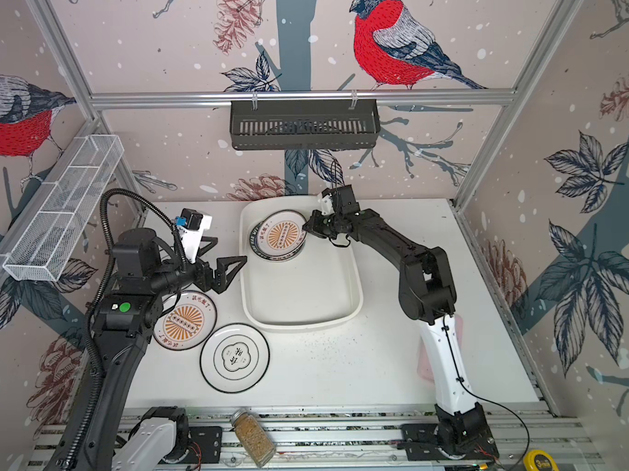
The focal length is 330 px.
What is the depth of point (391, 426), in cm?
77.9
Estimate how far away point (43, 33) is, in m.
0.795
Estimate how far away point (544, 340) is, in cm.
86.6
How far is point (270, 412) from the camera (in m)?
0.816
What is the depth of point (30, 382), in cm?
74.8
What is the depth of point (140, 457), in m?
0.521
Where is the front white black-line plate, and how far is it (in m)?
(235, 357), 0.871 m
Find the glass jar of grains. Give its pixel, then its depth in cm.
(253, 433), 72.3 cm
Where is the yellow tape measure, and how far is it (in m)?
(539, 466), 0.697 m
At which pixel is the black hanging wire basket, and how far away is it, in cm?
(267, 127), 108.0 cm
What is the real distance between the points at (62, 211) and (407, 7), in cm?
95.8
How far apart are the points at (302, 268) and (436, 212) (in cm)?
54.7
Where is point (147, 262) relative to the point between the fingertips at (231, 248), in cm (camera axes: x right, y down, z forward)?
-10.9, 1.5, -16.0
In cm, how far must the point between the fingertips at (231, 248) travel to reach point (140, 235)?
20.1
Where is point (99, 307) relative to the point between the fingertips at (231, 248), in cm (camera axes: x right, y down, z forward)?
-16.3, 7.8, -20.0
